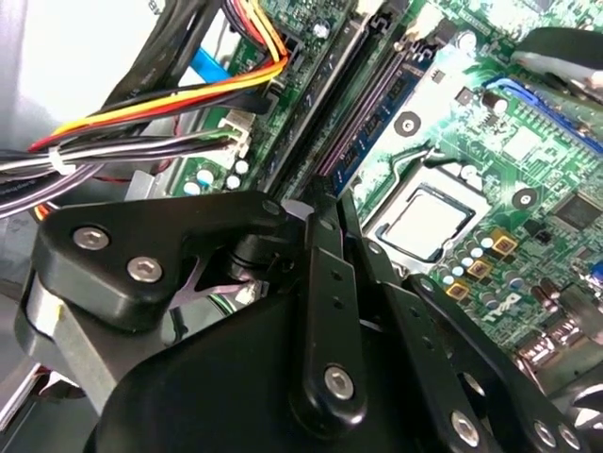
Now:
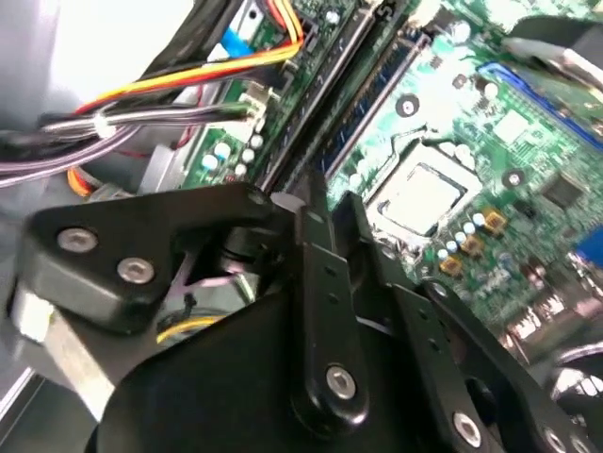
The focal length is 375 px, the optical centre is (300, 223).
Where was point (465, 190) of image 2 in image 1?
[473, 212]
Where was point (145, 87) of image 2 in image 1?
[108, 120]
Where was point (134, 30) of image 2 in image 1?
[106, 47]
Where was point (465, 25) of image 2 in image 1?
[471, 35]
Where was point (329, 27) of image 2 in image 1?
[317, 41]
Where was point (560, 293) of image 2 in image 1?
[575, 318]
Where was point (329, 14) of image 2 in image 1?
[317, 27]
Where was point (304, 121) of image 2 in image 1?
[294, 143]
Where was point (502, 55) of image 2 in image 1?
[512, 67]
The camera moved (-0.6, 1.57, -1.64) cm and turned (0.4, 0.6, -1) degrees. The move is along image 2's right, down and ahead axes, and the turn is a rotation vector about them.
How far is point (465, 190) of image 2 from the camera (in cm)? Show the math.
Match in image 1: (473, 212)
Lens distortion: small
With the camera's turn undone = (473, 212) rotated by (-0.4, -0.6, 1) degrees = (468, 218)
Parallax in y = 218 - 190 = 28 px
Pixels from centre = 218 - 223 = -5 px
Depth = (focal length * move down - pixels from centre * move ahead) / parallax = (375 * 1.57 - (-5) * (-1.64)) / 28 = (588.75 - 8.2) / 28 = 580.55 / 28 = 20.7 cm
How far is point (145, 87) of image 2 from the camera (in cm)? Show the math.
Match in image 1: (108, 120)
Lens distortion: small
With the camera's turn undone = (108, 120) rotated by (-0.4, -0.6, 1) degrees = (105, 119)
Parallax in x = 105 - 145 = -40 px
Pixels from centre = 105 - 300 = -195 px
Depth = (focal length * move right - pixels from centre * move ahead) / parallax = (375 * (-0.6) - (-195) * (-1.64)) / (-40) = (-225 - 319.8) / (-40) = -544.8 / (-40) = 13.6 cm
